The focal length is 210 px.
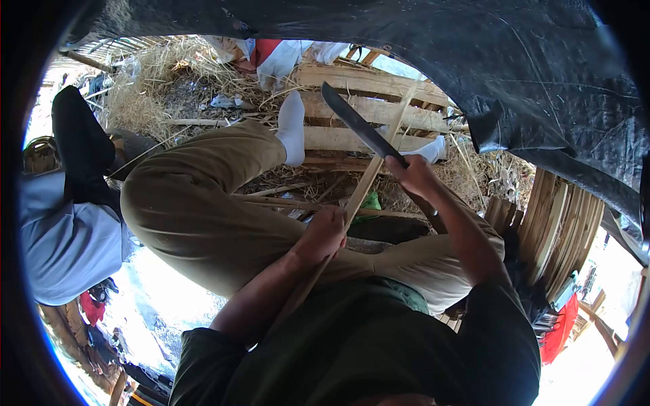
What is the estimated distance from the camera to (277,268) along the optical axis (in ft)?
1.007

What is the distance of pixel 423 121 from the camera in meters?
0.723

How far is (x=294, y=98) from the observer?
606mm

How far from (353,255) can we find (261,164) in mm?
312

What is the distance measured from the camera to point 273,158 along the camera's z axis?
52.8cm

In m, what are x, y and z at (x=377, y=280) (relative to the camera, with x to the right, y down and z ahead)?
(0.076, 0.155, 0.382)

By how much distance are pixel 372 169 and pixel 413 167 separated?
0.304 feet

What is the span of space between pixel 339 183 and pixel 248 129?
613 millimetres

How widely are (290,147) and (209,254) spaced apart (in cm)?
38.5

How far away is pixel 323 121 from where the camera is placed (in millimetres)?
798

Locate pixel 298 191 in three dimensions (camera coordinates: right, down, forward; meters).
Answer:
(-0.195, -0.046, 0.992)

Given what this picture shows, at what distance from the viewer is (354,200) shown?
0.420 m

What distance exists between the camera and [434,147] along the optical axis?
67.6 centimetres

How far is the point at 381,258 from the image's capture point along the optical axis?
1.508 ft

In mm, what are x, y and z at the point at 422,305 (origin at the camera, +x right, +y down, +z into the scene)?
(192, 238, 406)

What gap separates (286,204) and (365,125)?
18.49 inches

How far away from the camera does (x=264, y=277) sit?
30.2 cm

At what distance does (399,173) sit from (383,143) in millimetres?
79
